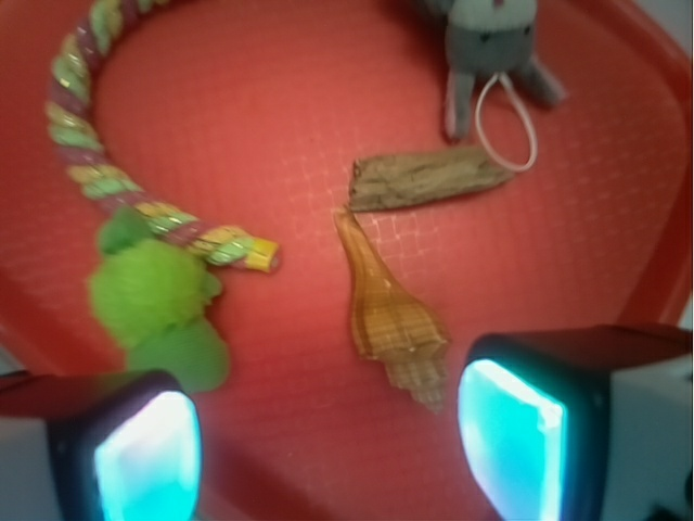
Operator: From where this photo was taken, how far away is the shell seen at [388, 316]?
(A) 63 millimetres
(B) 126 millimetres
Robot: B
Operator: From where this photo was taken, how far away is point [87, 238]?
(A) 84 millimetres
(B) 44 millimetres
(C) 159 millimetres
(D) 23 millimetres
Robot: C
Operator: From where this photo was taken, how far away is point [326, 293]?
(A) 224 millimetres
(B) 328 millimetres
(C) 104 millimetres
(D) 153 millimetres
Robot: D
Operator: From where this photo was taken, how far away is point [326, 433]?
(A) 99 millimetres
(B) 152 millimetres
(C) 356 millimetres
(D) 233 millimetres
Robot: B
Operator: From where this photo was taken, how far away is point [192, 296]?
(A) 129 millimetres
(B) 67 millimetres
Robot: A
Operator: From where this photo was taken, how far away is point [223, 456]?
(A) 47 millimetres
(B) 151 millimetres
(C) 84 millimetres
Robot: B
